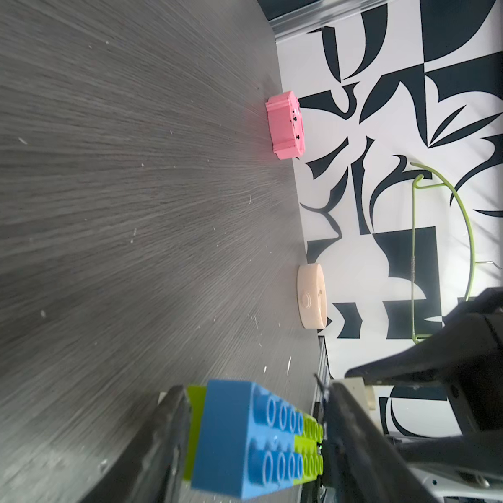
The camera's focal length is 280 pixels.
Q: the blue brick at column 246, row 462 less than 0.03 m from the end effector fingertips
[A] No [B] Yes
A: [B] Yes
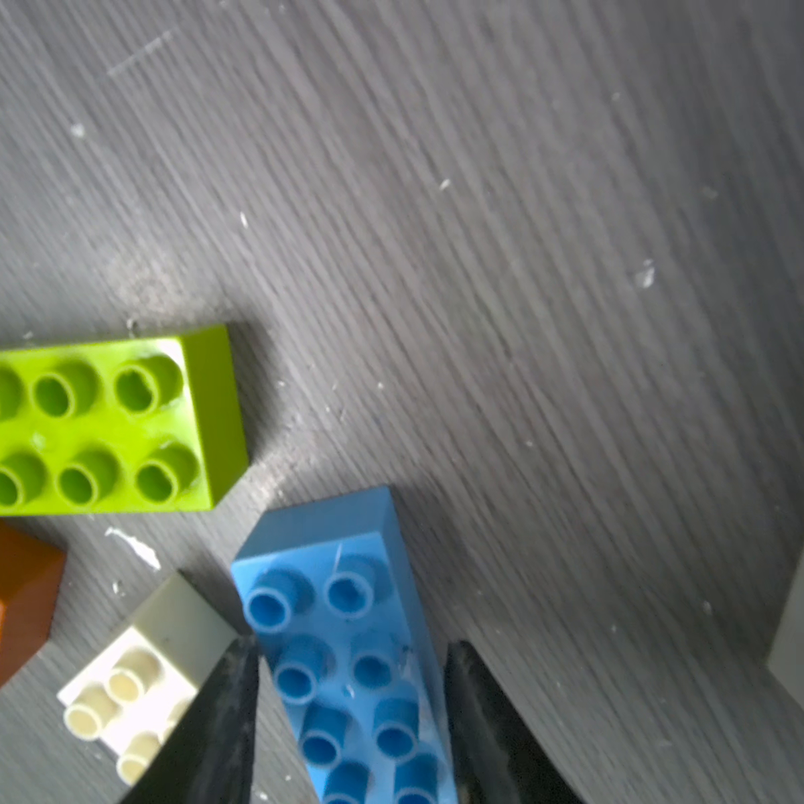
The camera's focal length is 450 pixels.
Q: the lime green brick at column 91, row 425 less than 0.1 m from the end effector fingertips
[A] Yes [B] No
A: [A] Yes
